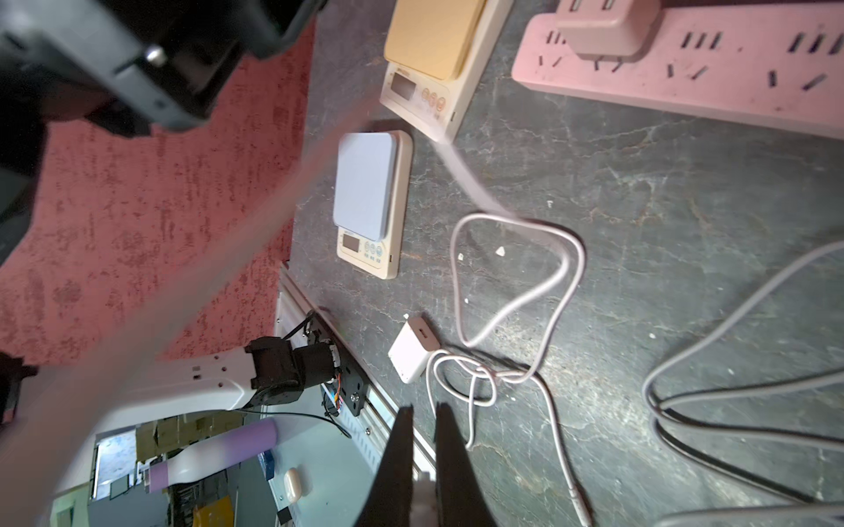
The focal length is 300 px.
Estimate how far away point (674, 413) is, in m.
0.192
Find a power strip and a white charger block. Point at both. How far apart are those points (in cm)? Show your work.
Power strip: pixel (748, 64), depth: about 14.6 cm
White charger block: pixel (414, 344), depth: about 33.8 cm
Gap across the image: about 24.6 cm
Depth gap = 33.8 - 14.6 = 19.2 cm
Straight-line distance = sqrt(gap across the image^2 + depth gap^2) = sqrt(24.6^2 + 19.2^2) = 31.2 cm
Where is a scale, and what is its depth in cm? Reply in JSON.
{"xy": [443, 35], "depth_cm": 28.4}
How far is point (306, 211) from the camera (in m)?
0.612
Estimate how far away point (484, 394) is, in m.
0.301
